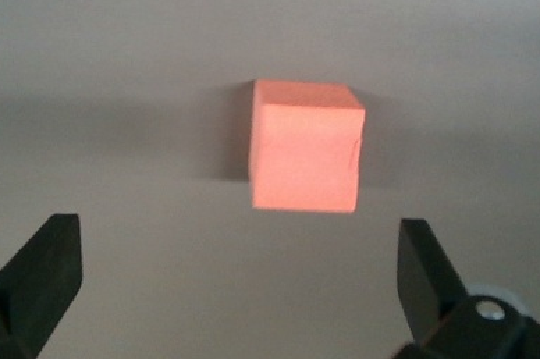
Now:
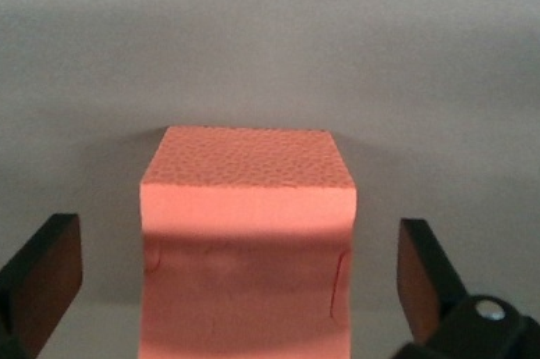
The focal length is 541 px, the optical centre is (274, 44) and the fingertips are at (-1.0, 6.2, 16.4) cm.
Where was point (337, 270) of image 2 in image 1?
[350, 151]
